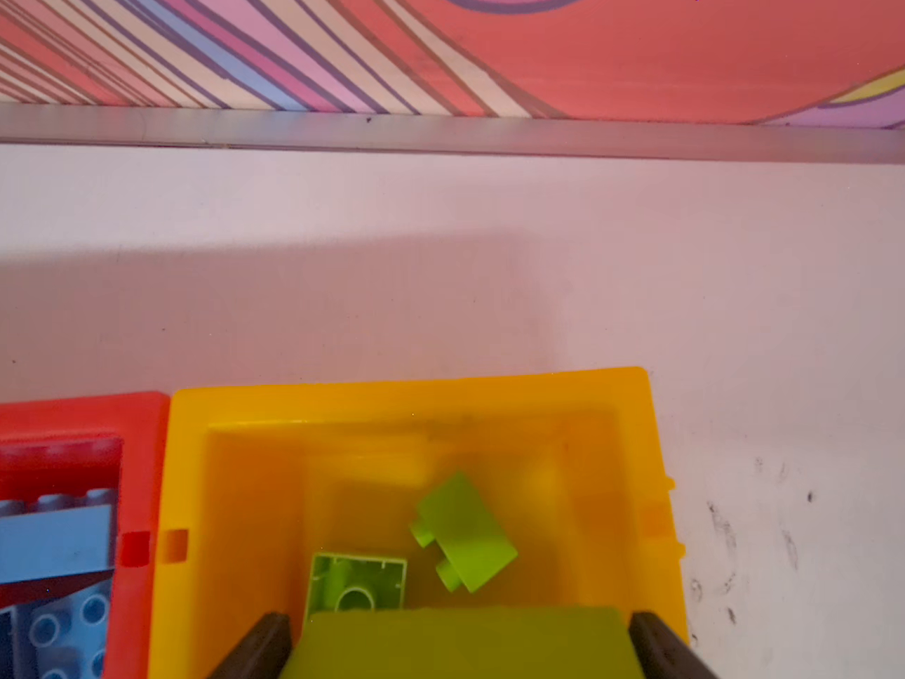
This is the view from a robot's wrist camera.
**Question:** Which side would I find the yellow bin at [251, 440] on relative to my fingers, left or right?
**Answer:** Left

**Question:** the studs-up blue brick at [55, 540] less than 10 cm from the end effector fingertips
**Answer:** No

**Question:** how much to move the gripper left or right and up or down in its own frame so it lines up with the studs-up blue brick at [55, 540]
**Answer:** Left 12.7 cm / down 2.2 cm

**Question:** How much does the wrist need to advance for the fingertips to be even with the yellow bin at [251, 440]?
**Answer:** Approx. 4.8 cm

